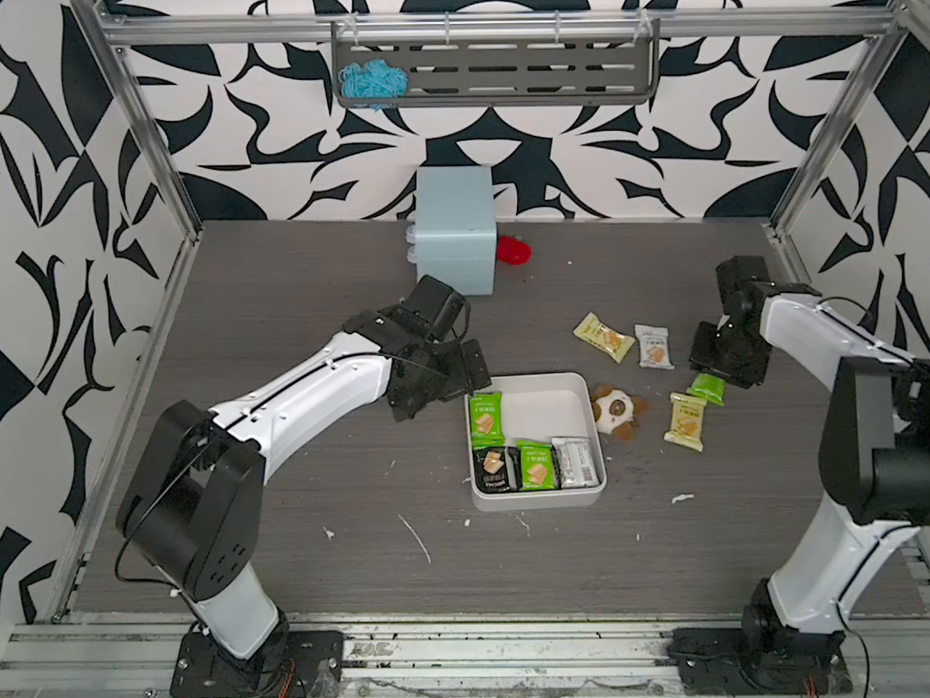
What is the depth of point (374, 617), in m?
0.803
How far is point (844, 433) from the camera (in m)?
0.526
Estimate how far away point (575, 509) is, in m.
0.866
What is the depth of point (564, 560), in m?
0.833
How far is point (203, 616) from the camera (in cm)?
55.2
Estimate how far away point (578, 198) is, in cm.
123.4
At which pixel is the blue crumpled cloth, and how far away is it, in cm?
(375, 83), 92.5 cm
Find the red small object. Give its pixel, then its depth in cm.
(511, 251), 117.5 cm
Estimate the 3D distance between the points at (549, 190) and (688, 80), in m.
0.316
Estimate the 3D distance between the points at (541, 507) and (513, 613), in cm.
13.8
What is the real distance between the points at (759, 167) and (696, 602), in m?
0.777
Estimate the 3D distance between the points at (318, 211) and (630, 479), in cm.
75.6
